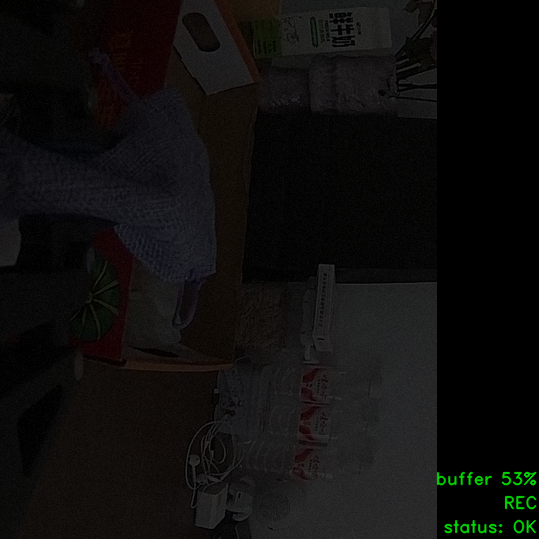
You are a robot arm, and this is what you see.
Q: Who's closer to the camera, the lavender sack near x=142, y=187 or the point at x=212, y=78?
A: The lavender sack near x=142, y=187
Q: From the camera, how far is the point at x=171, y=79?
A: 483 mm
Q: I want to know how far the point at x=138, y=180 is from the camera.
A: 128 mm
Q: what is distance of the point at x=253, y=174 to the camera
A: 751 mm
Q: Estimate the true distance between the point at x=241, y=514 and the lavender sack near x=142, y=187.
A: 723 mm
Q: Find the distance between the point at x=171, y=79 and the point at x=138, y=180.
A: 397 mm
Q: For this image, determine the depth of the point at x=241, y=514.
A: 714 mm
